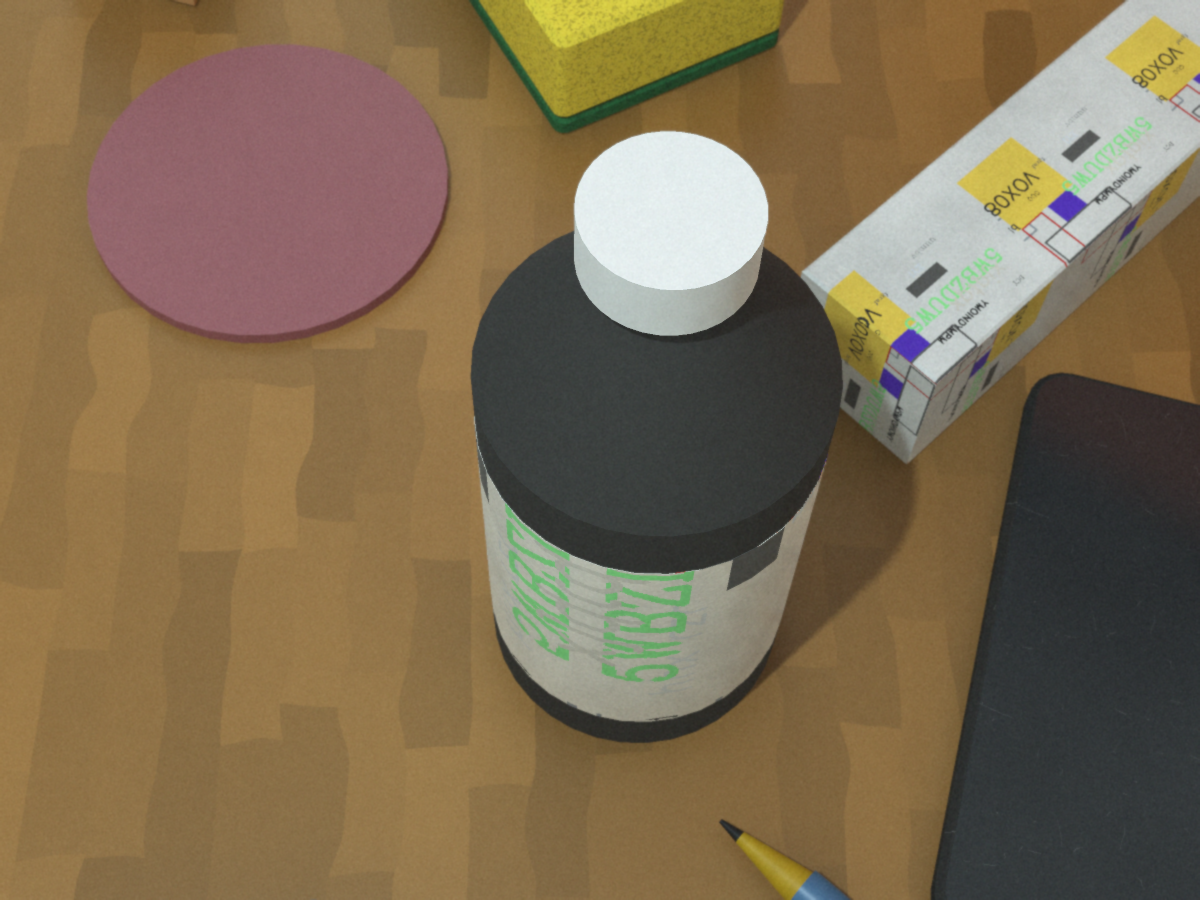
(1) closer to camera: the spot at [537, 865] or the bottle seen at [650, 443]?
[a] the spot at [537, 865] [b] the bottle seen at [650, 443]
Solution: b
(2) Please compare the spot at [137, 148] and the spot at [676, 759] and say which is nearer to the camera.
[a] the spot at [137, 148] [b] the spot at [676, 759]
Solution: b
(3) Let me know the depth of the coaster seen at [268, 193].
[a] 0.06 m [b] 0.46 m [c] 0.12 m [d] 0.24 m
Solution: b
